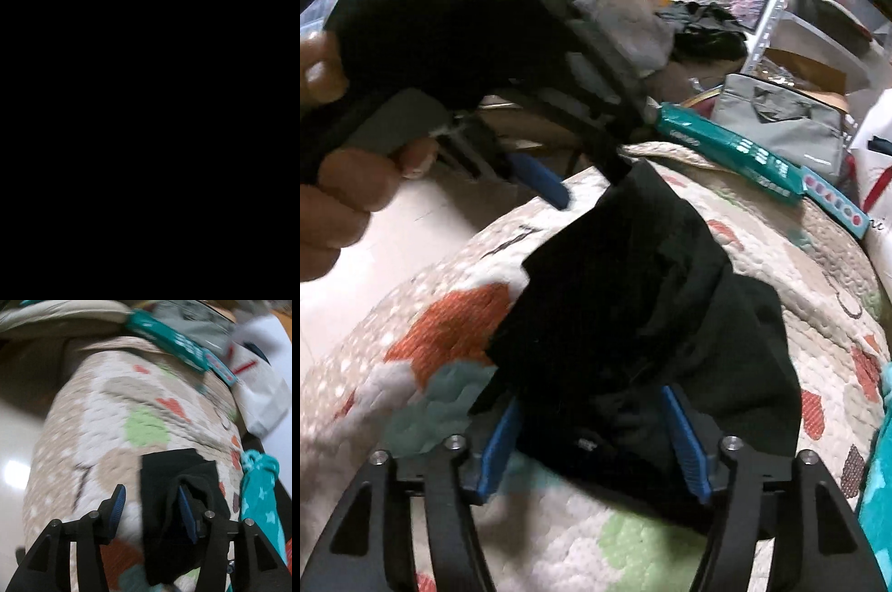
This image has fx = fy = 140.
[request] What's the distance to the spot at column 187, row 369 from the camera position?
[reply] Somewhere near 427 mm.
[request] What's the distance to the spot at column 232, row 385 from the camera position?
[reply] Somewhere near 539 mm.
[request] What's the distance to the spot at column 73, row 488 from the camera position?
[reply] Somewhere near 149 mm.
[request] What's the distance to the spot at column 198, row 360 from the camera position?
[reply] Somewhere near 379 mm.
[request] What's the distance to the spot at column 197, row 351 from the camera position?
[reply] Somewhere near 396 mm.
